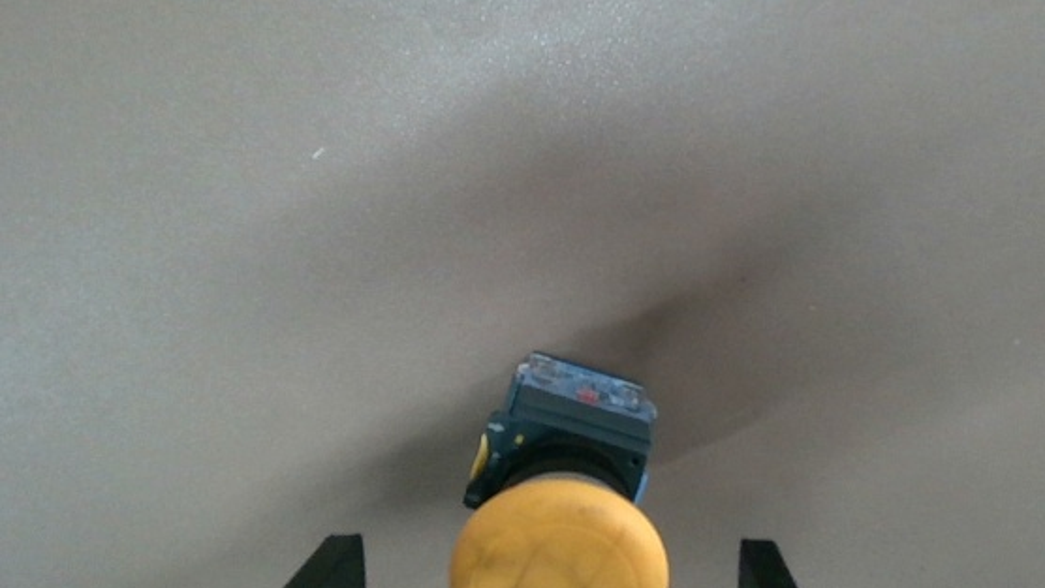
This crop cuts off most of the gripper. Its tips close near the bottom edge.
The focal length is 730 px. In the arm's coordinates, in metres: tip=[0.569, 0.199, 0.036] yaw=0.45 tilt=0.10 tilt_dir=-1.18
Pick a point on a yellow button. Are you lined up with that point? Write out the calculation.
Yellow button: at (559, 572)
Going straight down, the gripper lands at: (558, 566)
Error right in the image ~ 0.002 m
Error up in the image ~ 0.021 m
Image right, in the arm's axes = (cos(yaw), sin(yaw)) = (cos(0.45), sin(0.45)) = (0.900, 0.435)
Image up, in the arm's axes = (-sin(yaw), cos(yaw)) = (-0.435, 0.900)
Move = error right * image right + error up * image up = 0.002 * (0.900, 0.435) + 0.021 * (-0.435, 0.900) = (-0.007, 0.020) m
Goal = tip + move = (0.569, 0.199) + (-0.007, 0.020) = (0.562, 0.219) m
Distance to move = sqrt((-0.007)**2 + 0.020**2) = 0.021 m
Lined up (within 0.02 m)? 0.021 >= 0.02, so no
